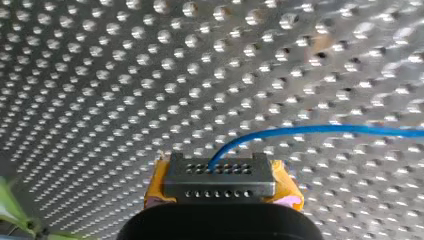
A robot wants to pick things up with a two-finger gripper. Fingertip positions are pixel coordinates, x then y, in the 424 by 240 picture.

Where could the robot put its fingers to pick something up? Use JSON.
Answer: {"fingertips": [[292, 148], [338, 104]]}

